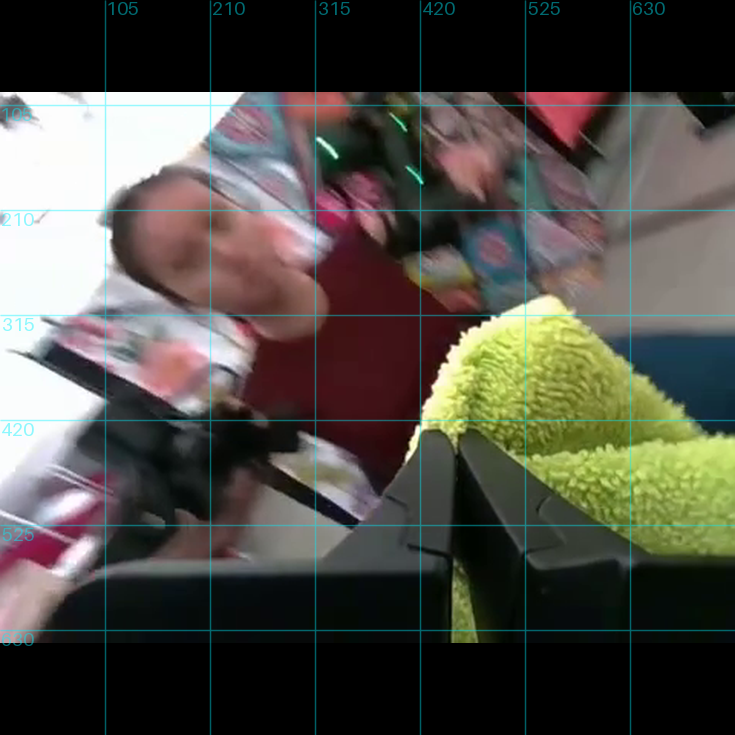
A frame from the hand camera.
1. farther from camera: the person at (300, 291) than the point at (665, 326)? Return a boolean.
false
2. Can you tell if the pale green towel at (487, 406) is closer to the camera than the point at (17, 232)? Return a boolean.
true
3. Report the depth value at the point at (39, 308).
The point at (39, 308) sits 2234 mm from the camera.
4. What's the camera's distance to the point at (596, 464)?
Along the camera's viewing axis, the point at (596, 464) is 99 mm out.
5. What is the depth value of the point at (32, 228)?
From the lens, the point at (32, 228) is about 2268 mm away.
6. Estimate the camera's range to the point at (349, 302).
The camera depth at the point at (349, 302) is 701 mm.
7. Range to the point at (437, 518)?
In camera coordinates, the point at (437, 518) has a depth of 63 mm.
